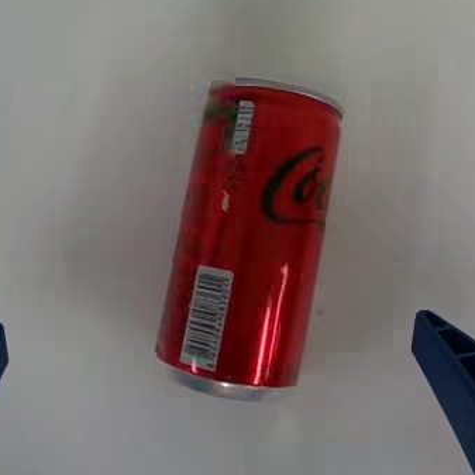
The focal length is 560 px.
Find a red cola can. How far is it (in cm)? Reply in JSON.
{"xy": [248, 236], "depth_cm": 18.0}
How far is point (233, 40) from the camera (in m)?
0.244
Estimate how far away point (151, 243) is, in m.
0.235
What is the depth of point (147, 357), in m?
0.229
